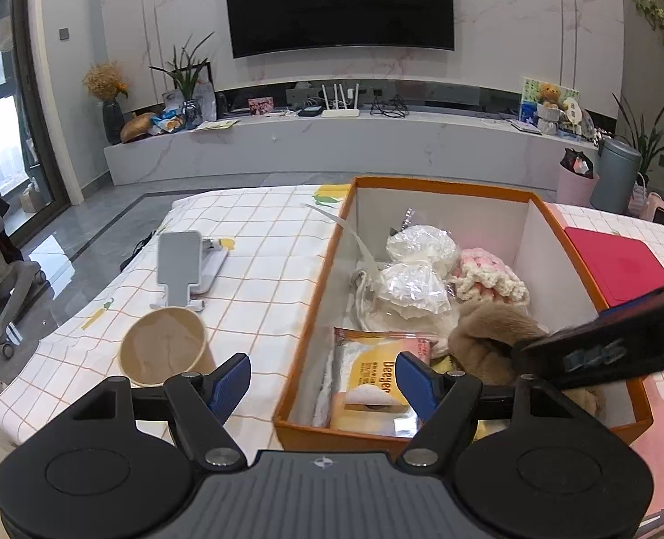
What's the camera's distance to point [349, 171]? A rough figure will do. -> 1.7 m
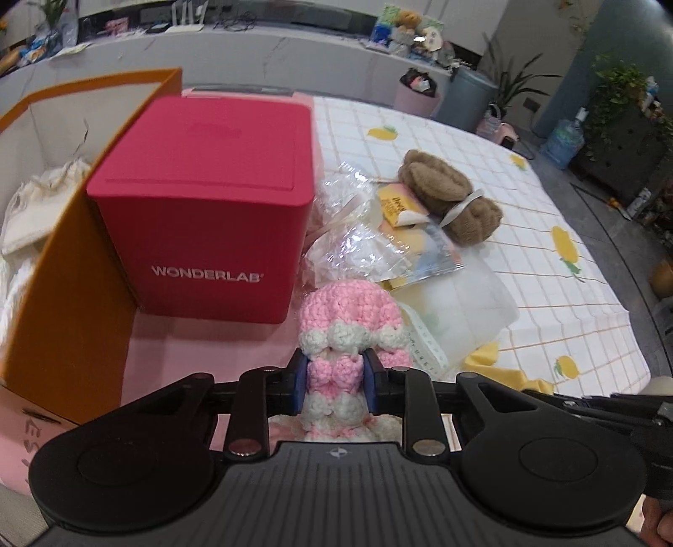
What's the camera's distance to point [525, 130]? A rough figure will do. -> 2.0 m
